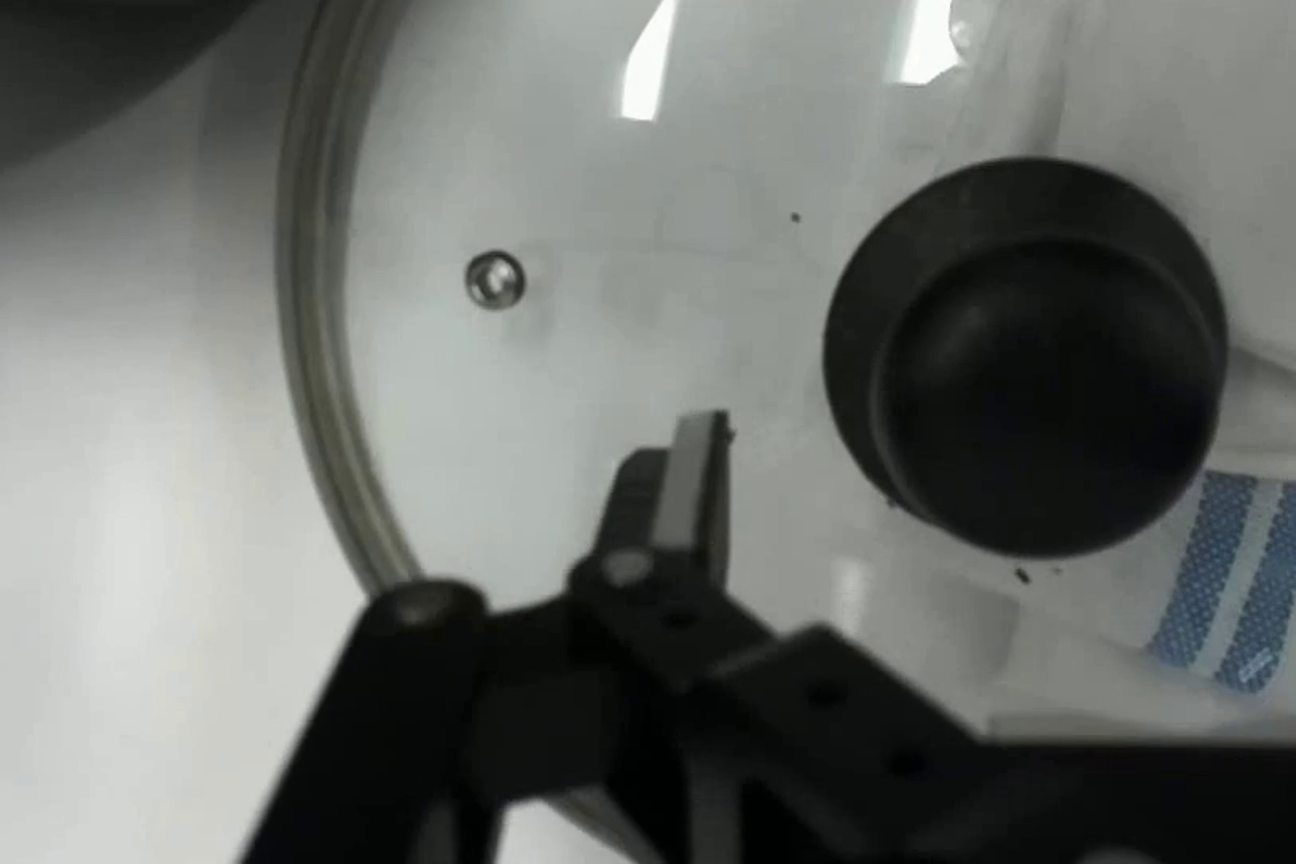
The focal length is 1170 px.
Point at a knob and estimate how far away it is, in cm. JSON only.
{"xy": [1051, 389], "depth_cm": 16.0}
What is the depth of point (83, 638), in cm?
22.2
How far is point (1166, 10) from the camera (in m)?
0.19
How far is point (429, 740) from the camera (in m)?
0.09
